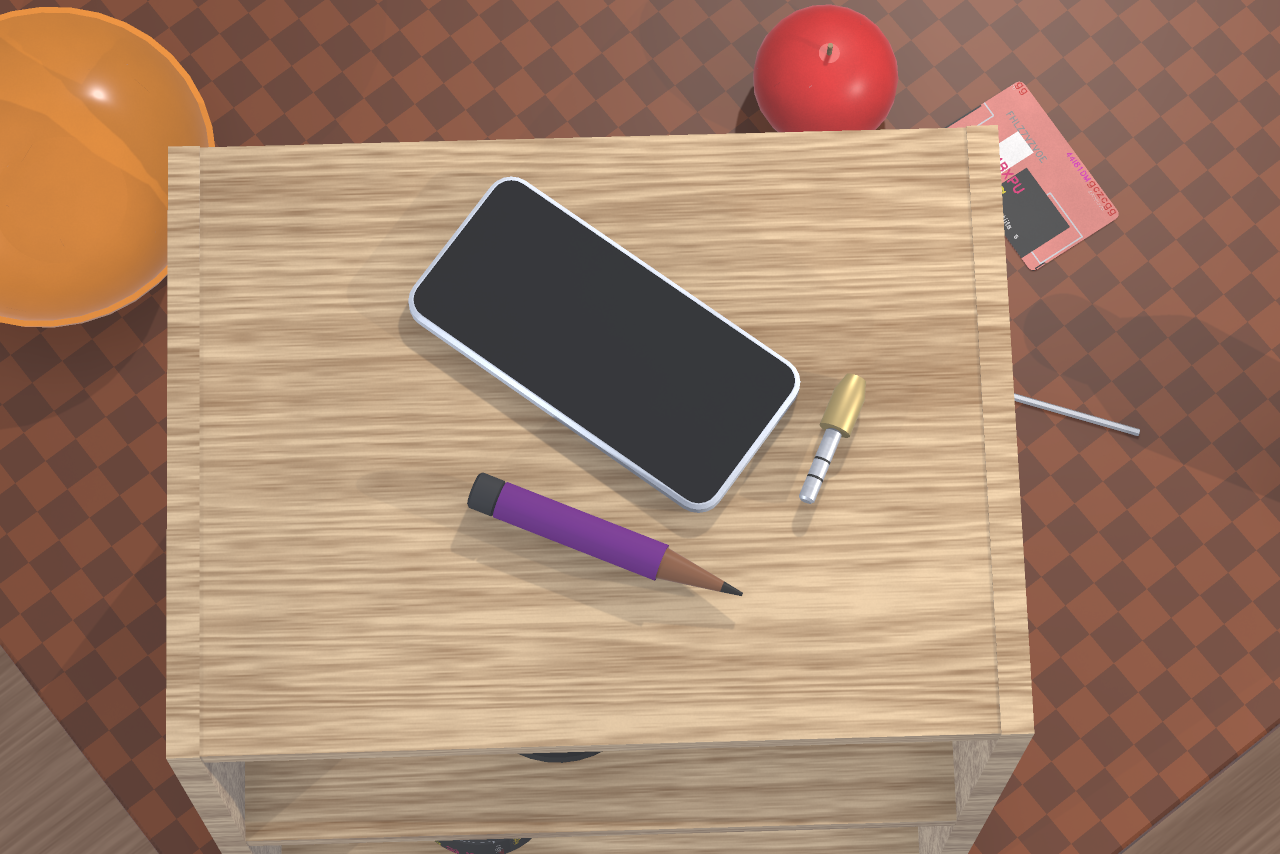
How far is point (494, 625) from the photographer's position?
1.427 metres

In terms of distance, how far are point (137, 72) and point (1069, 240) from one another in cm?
46.5

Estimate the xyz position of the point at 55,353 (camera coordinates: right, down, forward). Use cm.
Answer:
(-28.5, -3.6, 185.8)

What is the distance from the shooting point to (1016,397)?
1853 millimetres

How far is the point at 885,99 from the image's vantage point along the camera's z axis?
184.9cm

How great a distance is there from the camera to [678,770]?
160.3 centimetres

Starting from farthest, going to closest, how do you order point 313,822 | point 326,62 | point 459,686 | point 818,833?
1. point 326,62
2. point 818,833
3. point 313,822
4. point 459,686

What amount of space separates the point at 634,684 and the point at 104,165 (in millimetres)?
575

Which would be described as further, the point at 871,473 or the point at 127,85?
the point at 127,85

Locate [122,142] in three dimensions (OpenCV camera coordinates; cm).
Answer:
(-25.6, -14.1, 188.3)

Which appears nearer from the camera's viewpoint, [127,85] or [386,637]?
[386,637]

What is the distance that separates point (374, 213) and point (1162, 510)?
1.731ft

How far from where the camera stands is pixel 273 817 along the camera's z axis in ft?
5.235

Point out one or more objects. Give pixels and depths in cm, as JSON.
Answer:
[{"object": "plug", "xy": [834, 428], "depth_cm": 144.1}]

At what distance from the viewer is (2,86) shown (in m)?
1.875

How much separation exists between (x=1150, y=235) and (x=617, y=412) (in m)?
0.517

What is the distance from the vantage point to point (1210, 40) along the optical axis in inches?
75.13

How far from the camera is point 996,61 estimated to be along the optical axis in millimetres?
1904
